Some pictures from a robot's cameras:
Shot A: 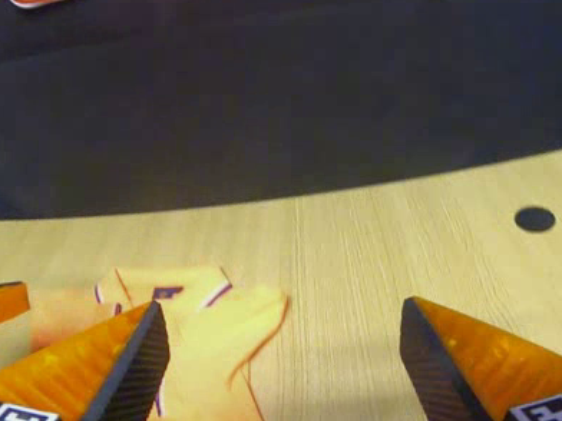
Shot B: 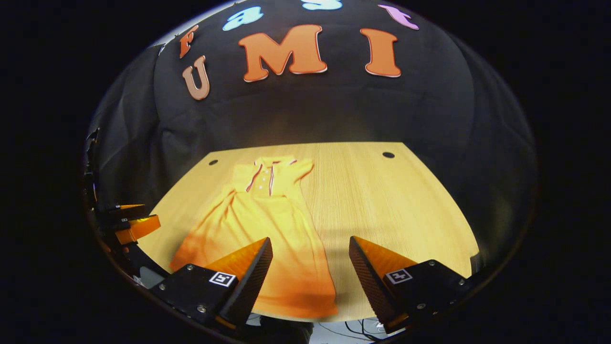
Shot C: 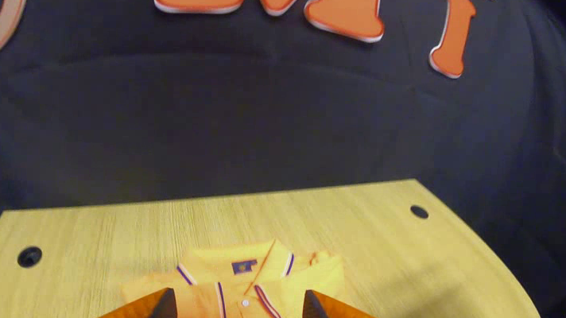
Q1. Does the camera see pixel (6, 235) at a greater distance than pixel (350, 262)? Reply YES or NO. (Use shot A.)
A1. YES

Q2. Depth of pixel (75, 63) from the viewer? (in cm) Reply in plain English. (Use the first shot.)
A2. Around 49.3 centimetres.

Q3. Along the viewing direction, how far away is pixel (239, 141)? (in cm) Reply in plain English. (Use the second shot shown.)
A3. About 73.6 centimetres from the camera.

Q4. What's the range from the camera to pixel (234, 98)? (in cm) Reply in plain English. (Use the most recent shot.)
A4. It's roughly 38.0 centimetres from the lens.

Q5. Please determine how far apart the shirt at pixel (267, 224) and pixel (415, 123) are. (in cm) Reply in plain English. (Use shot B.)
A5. I'd say 76.4 centimetres.

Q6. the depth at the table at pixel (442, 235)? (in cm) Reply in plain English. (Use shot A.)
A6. Estimated at 51.6 centimetres.

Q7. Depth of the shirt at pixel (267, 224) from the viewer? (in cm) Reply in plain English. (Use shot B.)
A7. Estimated at 31.2 centimetres.

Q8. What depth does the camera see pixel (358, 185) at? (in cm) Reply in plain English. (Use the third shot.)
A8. It's about 61.3 centimetres away.

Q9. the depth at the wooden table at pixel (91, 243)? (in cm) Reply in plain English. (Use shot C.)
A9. Maybe 30.9 centimetres.

